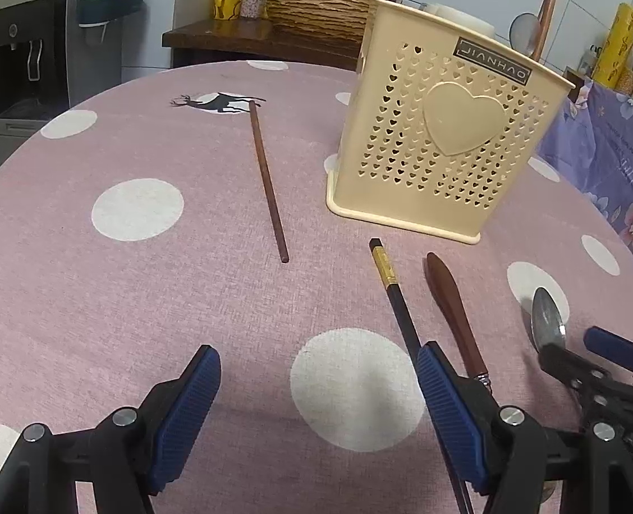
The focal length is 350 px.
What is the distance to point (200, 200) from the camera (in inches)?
9.33

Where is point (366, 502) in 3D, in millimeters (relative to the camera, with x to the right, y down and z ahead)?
(21, 107, 122)

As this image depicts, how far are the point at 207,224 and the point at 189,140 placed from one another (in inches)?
4.76

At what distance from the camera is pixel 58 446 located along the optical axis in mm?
61

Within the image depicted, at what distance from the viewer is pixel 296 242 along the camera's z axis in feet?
0.74

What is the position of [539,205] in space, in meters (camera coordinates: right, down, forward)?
(0.275, -0.064, 0.358)

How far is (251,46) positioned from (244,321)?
722 millimetres

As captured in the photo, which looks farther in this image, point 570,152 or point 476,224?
point 570,152

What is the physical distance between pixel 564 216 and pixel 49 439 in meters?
0.50

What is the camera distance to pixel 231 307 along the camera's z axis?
0.595 ft

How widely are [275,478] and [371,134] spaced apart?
0.650 ft

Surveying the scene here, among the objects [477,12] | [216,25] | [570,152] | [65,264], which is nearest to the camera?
[65,264]

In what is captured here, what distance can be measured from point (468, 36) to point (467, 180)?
0.349 feet

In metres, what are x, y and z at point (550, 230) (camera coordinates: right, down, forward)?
(0.261, -0.030, 0.321)

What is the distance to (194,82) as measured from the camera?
402 mm

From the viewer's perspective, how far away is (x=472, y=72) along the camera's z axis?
0.550 feet

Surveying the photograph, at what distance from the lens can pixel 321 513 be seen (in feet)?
0.38

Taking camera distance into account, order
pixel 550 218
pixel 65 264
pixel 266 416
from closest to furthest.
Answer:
pixel 266 416 < pixel 65 264 < pixel 550 218

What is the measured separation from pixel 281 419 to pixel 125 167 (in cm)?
23.2

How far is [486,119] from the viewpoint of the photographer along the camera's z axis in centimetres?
18.7

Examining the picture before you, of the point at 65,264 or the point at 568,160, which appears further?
the point at 568,160

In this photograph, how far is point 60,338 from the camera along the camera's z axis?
14.1 cm

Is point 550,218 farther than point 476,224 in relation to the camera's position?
Yes
